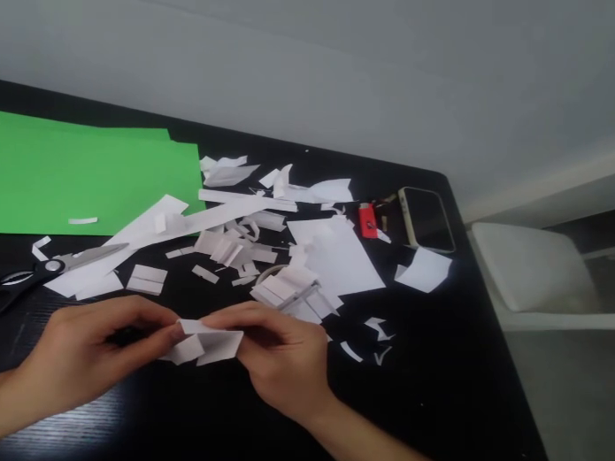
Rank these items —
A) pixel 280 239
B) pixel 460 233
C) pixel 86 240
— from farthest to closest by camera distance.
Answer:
pixel 460 233 > pixel 280 239 > pixel 86 240

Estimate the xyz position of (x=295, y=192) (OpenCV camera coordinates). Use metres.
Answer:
(-0.021, -0.075, 0.452)

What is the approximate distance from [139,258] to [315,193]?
0.974ft

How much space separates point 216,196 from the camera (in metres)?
0.383

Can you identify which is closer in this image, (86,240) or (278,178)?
(86,240)

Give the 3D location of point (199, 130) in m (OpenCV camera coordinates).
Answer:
(-0.161, -0.206, 0.429)

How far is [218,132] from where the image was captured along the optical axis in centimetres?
44.6

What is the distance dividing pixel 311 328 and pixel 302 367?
0.127ft

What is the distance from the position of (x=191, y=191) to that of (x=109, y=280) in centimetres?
19.6

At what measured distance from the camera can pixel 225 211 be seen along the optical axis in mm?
368

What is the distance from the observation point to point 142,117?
393mm

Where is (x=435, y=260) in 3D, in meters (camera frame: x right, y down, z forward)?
(0.165, 0.059, 0.485)

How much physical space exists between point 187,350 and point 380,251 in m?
0.365

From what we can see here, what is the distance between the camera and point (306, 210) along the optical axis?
1.502ft

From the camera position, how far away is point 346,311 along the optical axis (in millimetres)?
388

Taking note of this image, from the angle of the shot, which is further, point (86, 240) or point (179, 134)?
point (179, 134)

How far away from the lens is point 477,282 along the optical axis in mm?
528

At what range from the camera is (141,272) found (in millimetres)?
267

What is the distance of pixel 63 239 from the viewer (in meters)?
0.244

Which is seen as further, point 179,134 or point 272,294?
point 179,134

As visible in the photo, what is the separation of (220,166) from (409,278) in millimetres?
332

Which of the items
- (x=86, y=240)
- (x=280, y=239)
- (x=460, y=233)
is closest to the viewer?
(x=86, y=240)

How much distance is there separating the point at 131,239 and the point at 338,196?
32.2cm
